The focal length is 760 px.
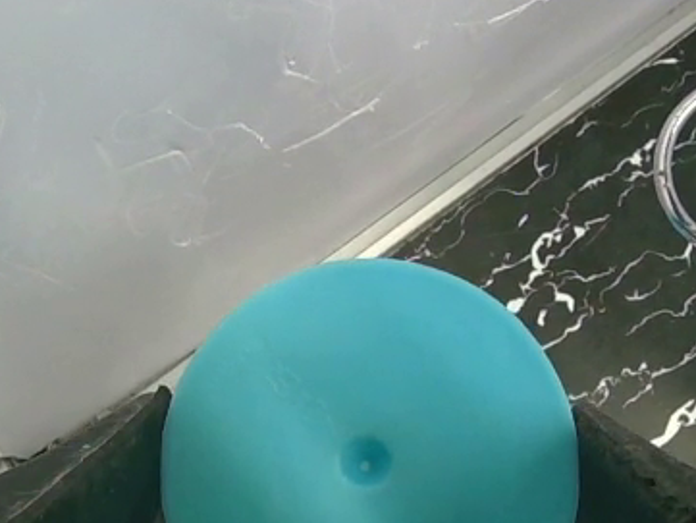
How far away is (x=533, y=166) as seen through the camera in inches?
20.86

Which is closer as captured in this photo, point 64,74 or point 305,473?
point 305,473

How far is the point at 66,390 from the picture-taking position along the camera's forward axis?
44.6cm

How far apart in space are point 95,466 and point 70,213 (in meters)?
0.208

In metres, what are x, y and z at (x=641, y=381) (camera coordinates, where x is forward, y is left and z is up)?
(0.481, -0.191, -0.078)

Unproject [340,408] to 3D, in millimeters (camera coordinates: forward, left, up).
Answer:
(137, 1, -27)

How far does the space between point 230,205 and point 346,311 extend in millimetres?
251

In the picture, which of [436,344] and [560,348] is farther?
[560,348]

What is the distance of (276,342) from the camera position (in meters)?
0.141

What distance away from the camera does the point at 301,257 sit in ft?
1.672

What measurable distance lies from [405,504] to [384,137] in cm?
32.8

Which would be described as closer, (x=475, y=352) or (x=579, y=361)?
(x=475, y=352)

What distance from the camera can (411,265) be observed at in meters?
0.142

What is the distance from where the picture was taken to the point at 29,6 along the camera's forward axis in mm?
210

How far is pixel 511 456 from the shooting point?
0.132 metres

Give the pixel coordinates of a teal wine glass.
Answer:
[369,469]

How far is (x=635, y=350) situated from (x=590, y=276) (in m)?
0.057

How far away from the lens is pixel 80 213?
1.000ft
